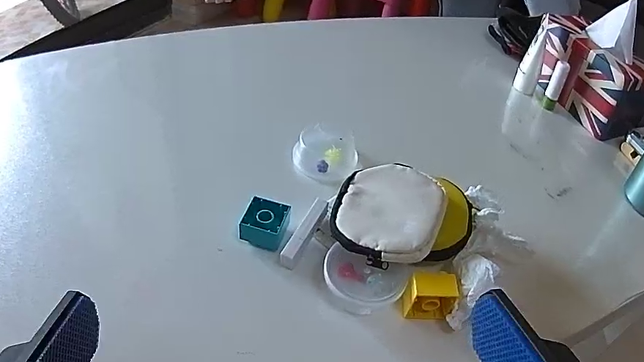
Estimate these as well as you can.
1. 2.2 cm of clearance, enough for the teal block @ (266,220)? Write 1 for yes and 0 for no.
0
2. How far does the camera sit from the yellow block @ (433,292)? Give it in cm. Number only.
28.7
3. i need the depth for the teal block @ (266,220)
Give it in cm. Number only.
35.0
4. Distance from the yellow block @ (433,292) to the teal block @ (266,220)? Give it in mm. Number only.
138
